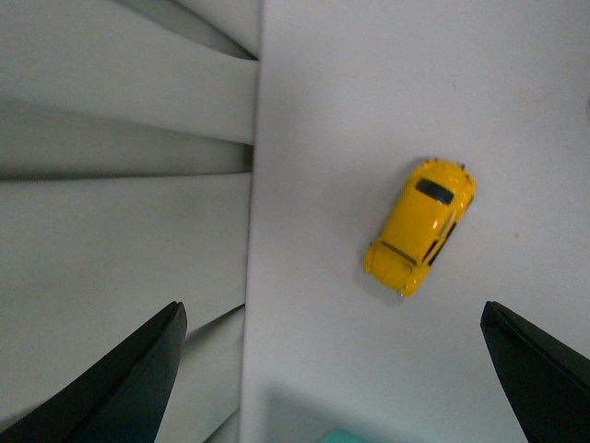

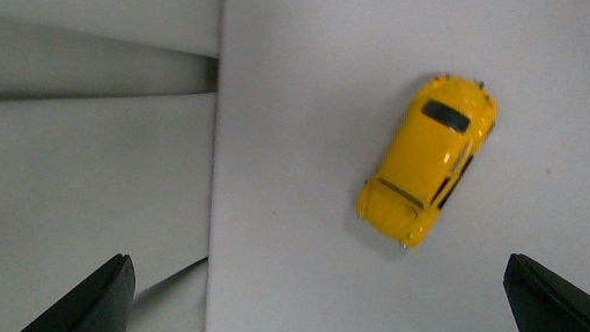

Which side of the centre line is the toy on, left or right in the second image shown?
Right
